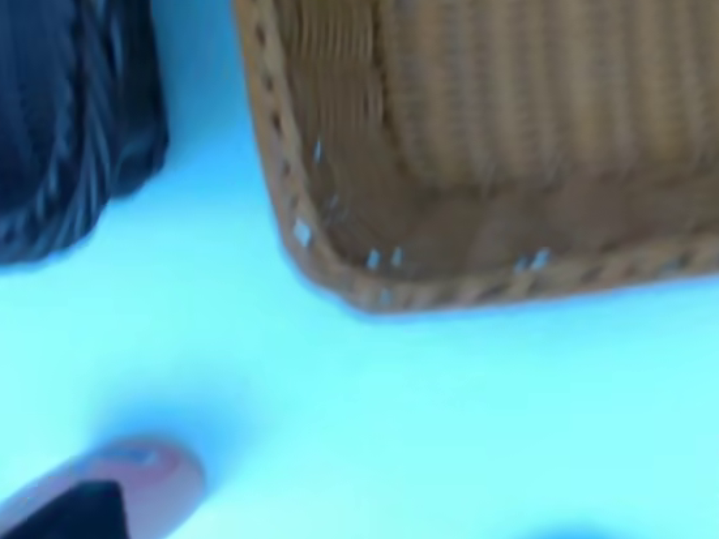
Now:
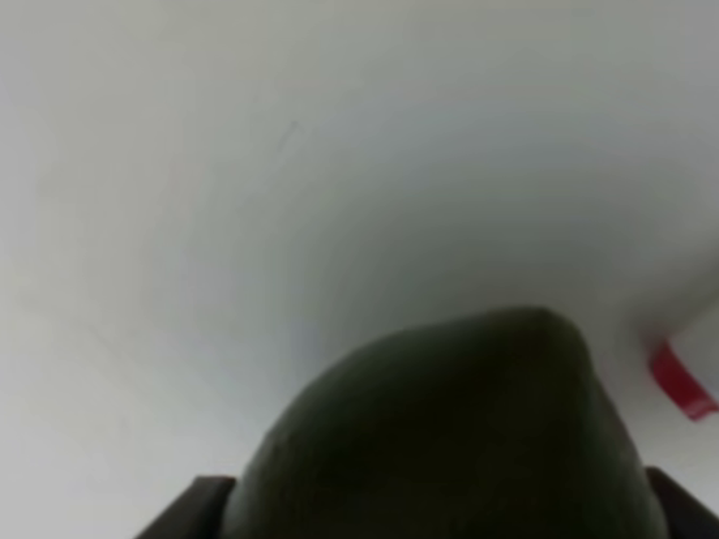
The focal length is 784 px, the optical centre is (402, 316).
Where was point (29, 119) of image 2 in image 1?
[367, 477]
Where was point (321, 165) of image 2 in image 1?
[489, 511]
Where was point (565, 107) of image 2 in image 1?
[599, 503]
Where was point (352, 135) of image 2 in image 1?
[505, 501]
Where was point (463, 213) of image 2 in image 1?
out of view
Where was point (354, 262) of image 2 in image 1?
out of view
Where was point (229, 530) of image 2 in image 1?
on the gripper
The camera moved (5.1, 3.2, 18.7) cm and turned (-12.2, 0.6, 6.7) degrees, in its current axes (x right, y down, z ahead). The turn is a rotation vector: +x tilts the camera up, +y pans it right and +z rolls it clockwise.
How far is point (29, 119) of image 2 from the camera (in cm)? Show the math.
Match in image 1: (367, 477)
Lens distortion: small
Without the rotation = (367, 477) rotated by (12.2, -0.6, -6.7) degrees = (369, 312)
Disparity in x = 369 - 29 = 340 px
Pixels from centre = 369 - 402 = -33 px
Depth = (focal length × move right - pixels from centre × move ahead) / disparity = (784 × 5.1 - (-33) × 18.7) / 340 = (3998.4 - (-617.1)) / 340 = 4615.5 / 340 = 13.6 cm
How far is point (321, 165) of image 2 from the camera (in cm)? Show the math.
Match in image 1: (489, 511)
Lens distortion: small
Without the rotation = (489, 511) rotated by (12.2, -0.6, -6.7) degrees = (490, 330)
Disparity in x = 490 - 321 = 169 px
Pixels from centre = 490 - 402 = 88 px
Depth = (focal length × move right - pixels from centre × move ahead) / disparity = (784 × 5.1 - 88 × 18.7) / 169 = (3998.4 - 1645.6) / 169 = 2352.8 / 169 = 13.9 cm
